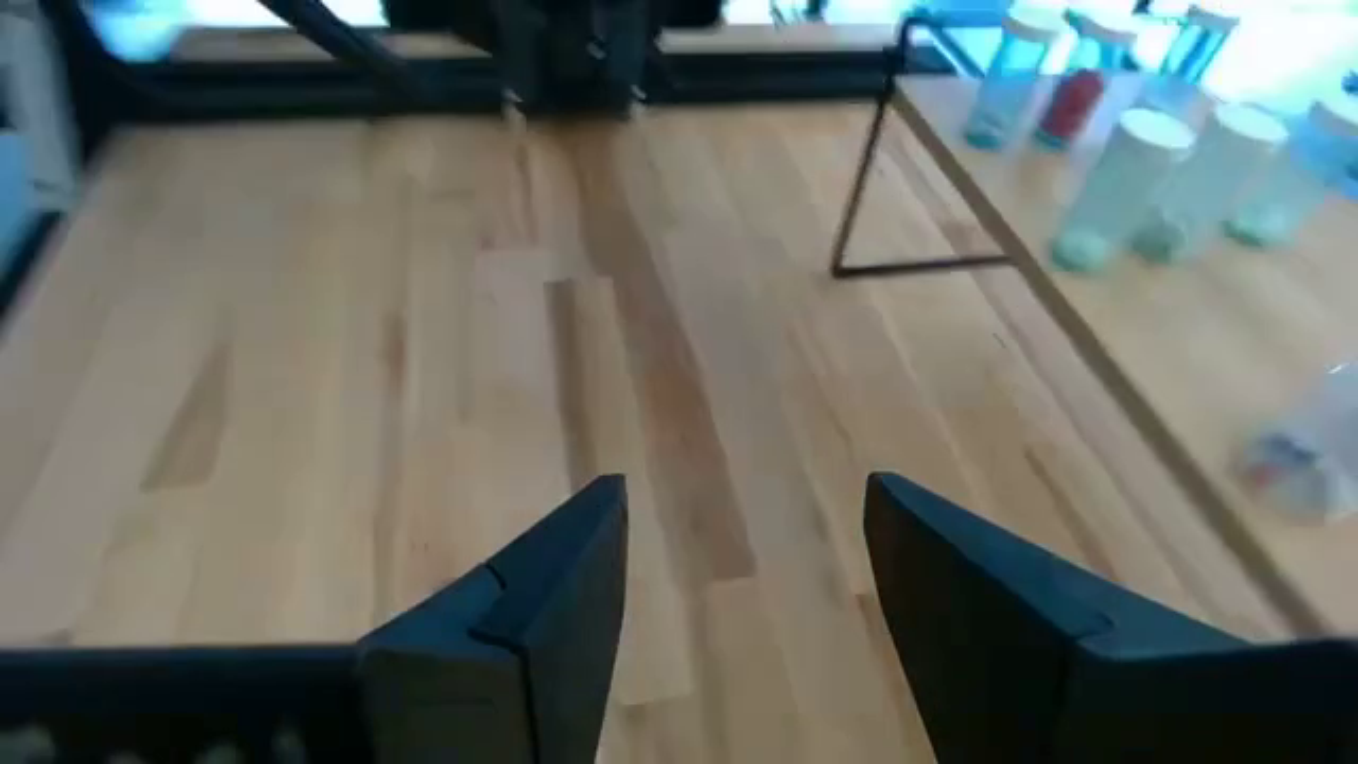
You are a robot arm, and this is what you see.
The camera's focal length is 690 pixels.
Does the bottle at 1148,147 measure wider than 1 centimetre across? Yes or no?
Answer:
yes
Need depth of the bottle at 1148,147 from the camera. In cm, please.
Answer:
25.1
